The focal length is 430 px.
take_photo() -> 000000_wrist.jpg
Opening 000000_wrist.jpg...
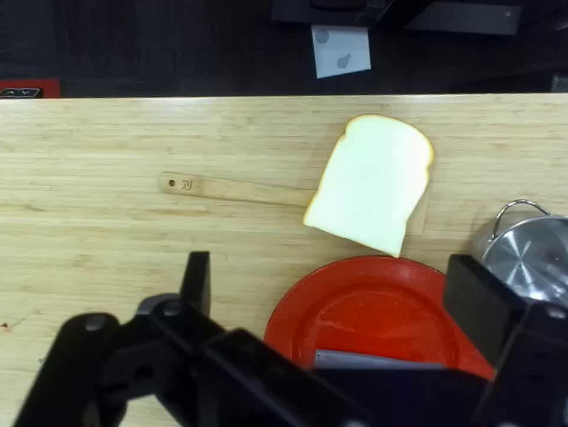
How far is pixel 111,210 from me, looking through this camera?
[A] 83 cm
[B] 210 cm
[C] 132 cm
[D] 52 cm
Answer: D
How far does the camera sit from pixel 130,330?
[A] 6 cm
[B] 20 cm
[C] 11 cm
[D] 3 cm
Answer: C
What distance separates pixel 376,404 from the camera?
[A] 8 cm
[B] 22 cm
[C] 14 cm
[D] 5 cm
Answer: A
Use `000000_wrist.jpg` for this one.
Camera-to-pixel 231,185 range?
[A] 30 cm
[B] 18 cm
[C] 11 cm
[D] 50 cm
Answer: D
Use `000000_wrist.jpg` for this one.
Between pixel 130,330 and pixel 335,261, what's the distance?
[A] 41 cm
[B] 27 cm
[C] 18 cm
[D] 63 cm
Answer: A
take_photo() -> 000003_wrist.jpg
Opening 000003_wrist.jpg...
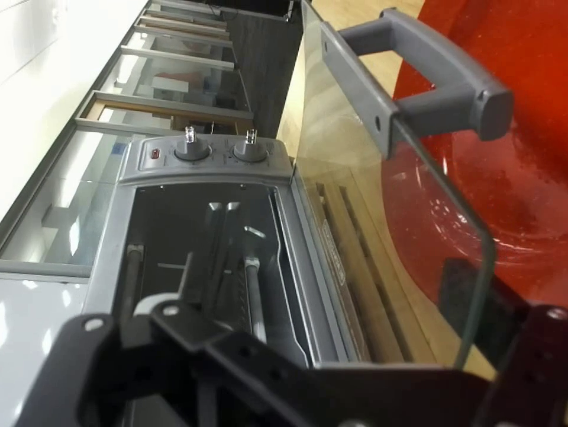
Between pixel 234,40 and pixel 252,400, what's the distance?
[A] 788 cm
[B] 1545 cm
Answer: A
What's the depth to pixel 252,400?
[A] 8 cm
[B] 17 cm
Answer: A
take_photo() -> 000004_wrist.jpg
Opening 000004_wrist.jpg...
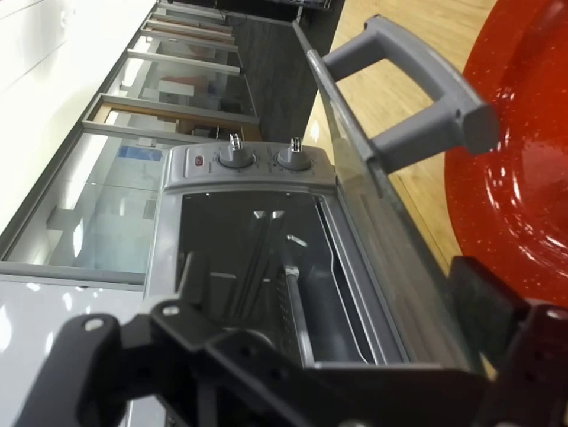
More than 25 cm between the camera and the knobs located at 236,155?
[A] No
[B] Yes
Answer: B
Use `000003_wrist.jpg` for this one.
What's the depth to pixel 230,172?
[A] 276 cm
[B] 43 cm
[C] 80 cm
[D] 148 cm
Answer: B
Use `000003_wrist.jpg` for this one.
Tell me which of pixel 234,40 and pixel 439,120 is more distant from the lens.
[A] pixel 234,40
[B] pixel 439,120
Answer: A
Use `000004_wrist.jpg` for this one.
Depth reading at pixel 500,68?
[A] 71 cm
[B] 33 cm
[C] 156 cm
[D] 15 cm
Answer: B
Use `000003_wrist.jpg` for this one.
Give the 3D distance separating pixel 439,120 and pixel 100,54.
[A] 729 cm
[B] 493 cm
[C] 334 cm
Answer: A
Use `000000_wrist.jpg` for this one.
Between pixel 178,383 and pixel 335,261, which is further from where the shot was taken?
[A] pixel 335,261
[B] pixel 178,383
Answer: A
